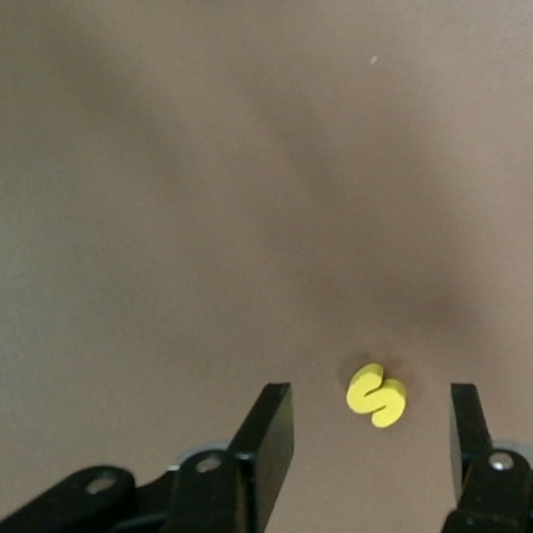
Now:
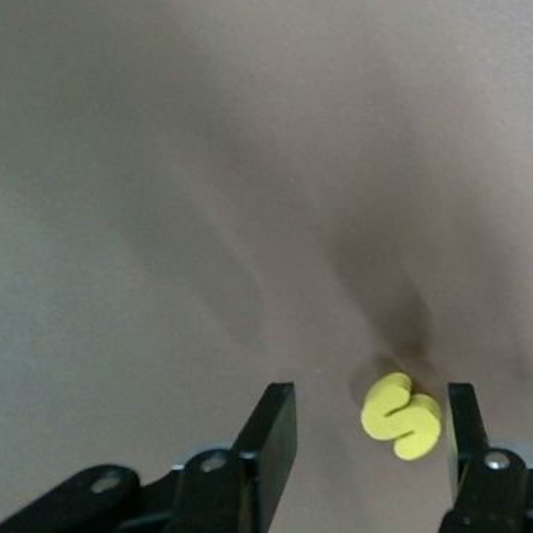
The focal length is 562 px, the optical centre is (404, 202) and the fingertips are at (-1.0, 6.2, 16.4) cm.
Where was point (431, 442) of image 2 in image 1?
[398, 413]
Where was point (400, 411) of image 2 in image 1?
[375, 391]
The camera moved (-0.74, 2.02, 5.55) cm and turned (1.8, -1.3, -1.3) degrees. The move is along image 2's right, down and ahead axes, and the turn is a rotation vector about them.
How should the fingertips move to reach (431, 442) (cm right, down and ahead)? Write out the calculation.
Match in image 1: (398, 413)
Lens distortion: small
Corrected for the turn = (398, 413) rotated by (-1.8, 1.3, 1.3) degrees = (406, 433)
Disparity in x = 406 − 431 = -25 px
Pixels from centre = 406 − 404 = 2 px
Depth = (focal length × move right − pixels from centre × move ahead) / disparity = (562 × (-0.74) − 2 × 5.55) / (-25) = (-415.88 − 11.1) / (-25) = -426.98 / (-25) = 17.1 cm
Right of the camera = (x − centre x) × depth / focal length = (431 − 404) × 17.1 / 562 = 0.8 cm
Down from the camera = (y − centre y) × depth / focal length = (442 − 202) × 17.1 / 562 = 7.3 cm
From the fingertips = (right, down, depth) − fingertips = (0.8, 7.3, 17.1) − (-1.0, 6.2, 16.4) = (1.8, 1.1, 0.7) cm
Would the fingertips close on that exact spot? maybe
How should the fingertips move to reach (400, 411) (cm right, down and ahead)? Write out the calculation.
Match in image 1: (375, 391)
Lens distortion: small
Corrected for the turn = (375, 391) rotated by (-1.8, 1.3, 1.3) degrees = (383, 410)
Disparity in x = 383 − 400 = -17 px
Pixels from centre = 383 − 404 = -21 px
Depth = (focal length × move right − pixels from centre × move ahead) / disparity = (562 × (-0.74) − (-21) × 5.55) / (-17) = (-415.88 − (-116.55)) / (-17) = -299.33 / (-17) = 17.6 cm
Right of the camera = (x − centre x) × depth / focal length = (400 − 404) × 17.6 / 562 = -0.1 cm
Down from the camera = (y − centre y) × depth / focal length = (411 − 202) × 17.6 / 562 = 6.5 cm
From the fingertips = (right, down, depth) − fingertips = (-0.1, 6.5, 17.6) − (-1.0, 6.2, 16.4) = (0.9, 0.3, 1.2) cm
Would the fingertips close on that exact spot? maybe
